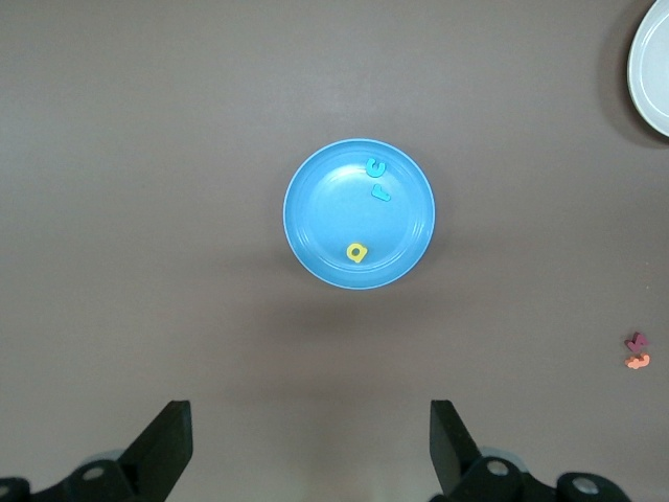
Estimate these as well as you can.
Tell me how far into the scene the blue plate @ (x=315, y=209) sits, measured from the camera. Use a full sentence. The blue plate @ (x=315, y=209) is at a depth of 54.8 cm.
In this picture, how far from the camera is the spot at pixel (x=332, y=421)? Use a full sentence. The depth of the spot at pixel (x=332, y=421) is 62.5 cm.
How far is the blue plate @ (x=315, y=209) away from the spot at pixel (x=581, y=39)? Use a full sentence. The vector from the blue plate @ (x=315, y=209) to the spot at pixel (x=581, y=39) has a length of 39.1 cm.
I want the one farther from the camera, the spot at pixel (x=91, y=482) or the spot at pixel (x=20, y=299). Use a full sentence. Between the spot at pixel (x=91, y=482) and the spot at pixel (x=20, y=299), the more distant from the lens is the spot at pixel (x=20, y=299).
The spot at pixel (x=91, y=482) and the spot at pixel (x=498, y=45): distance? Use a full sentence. Going straight from the spot at pixel (x=91, y=482) to the spot at pixel (x=498, y=45) covers 57.0 cm.
